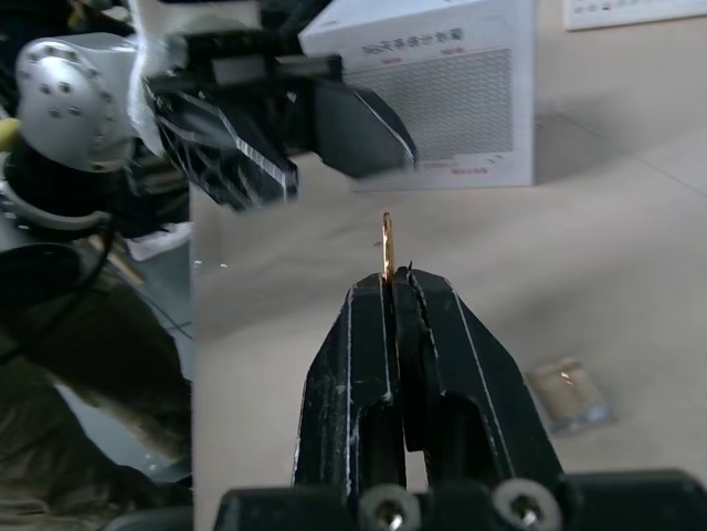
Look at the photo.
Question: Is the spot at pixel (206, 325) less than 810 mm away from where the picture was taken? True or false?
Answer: True.

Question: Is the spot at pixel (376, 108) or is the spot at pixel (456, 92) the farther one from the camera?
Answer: The spot at pixel (456, 92).

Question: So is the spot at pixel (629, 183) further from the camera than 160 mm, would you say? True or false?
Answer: True.

